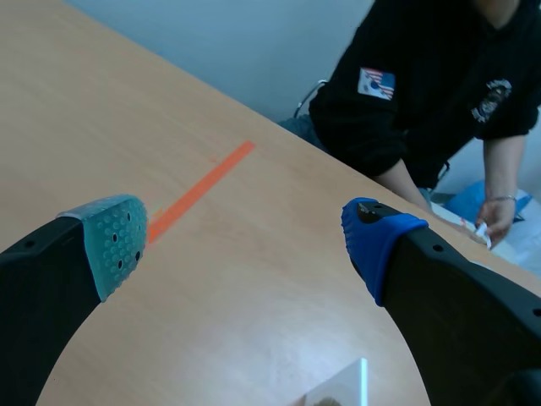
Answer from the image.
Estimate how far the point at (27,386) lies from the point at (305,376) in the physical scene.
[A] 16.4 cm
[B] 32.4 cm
[B]
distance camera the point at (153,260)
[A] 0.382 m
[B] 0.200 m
[A]
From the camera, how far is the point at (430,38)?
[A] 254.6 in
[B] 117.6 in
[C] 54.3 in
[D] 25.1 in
[D]
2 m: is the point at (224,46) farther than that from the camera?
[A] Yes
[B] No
[B]
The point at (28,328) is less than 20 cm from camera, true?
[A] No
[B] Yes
[B]
